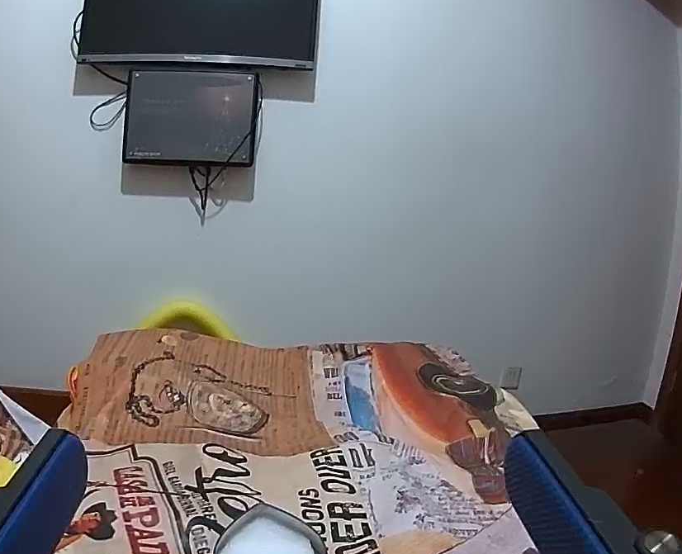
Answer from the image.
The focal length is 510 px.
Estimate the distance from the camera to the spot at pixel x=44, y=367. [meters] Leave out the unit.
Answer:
1.48
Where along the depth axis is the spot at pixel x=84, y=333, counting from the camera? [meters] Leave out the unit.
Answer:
1.50
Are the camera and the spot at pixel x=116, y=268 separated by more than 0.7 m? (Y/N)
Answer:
Y
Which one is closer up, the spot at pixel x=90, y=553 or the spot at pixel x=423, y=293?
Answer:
spot at pixel x=90, y=553
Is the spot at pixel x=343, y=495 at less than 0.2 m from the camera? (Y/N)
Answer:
N
